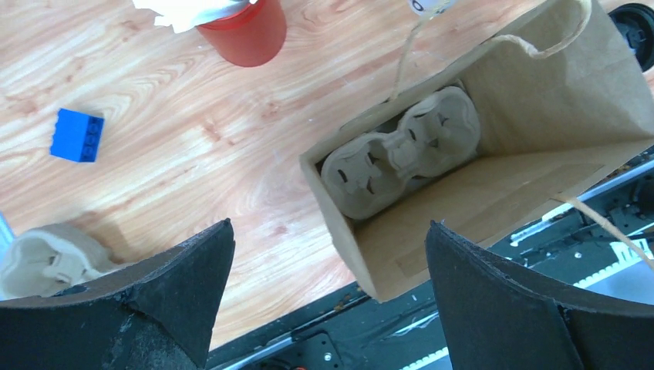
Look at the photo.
the blue brick at (x=78, y=127) distance from lens - 17.1 inches.
the blue brick at (x=78, y=127) side relative to gripper (left/right) - Left.
the paper bag at (x=564, y=105) forward offset from fingertips along the gripper's pointing direction - 5.4 inches.
the paper bag at (x=564, y=105) L/R of the gripper - Right.
